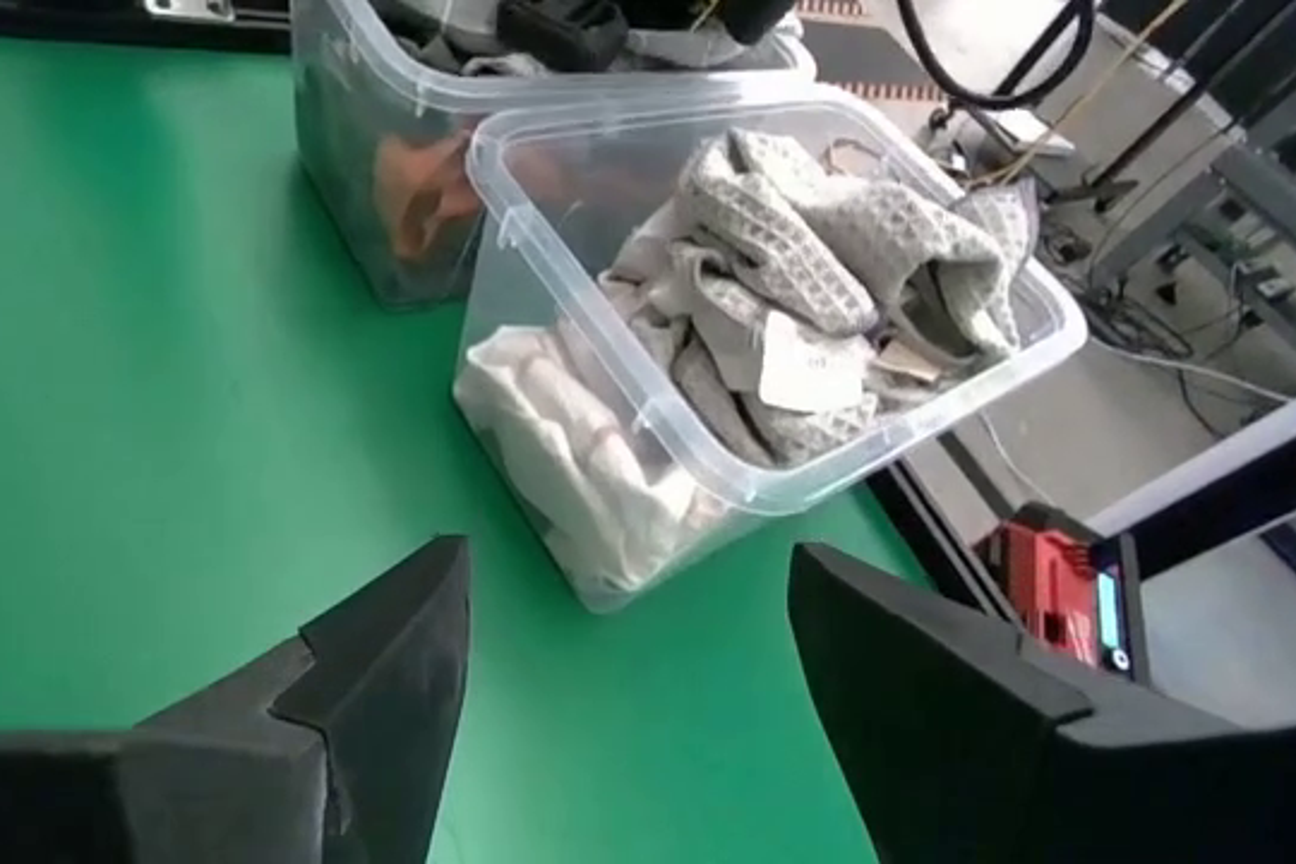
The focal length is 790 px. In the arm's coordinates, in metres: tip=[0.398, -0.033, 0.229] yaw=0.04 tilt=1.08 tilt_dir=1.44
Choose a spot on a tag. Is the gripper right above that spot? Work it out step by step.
Tag: pixel (812, 370)
Where the gripper would land: (412, 852)
Error right in the picture ≈ 0.083 m
Error up in the picture ≈ 0.109 m
Picture right, in the arm's axes = (cos(yaw), sin(yaw)) = (cos(0.04), sin(0.04)) = (0.999, 0.040)
Picture up, in the arm's axes = (-sin(yaw), cos(yaw)) = (-0.040, 0.999)
Move = error right · picture right + error up · picture up = 0.083 · (0.999, 0.040) + 0.109 · (-0.040, 0.999) = (0.079, 0.112) m
Goal = tip + move = (0.398, -0.033) + (0.079, 0.112) = (0.477, 0.079) m
Distance to move = √(0.079² + 0.112²) = 0.137 m
Lined up (within 0.02 m)? 0.137 ≥ 0.02, so no
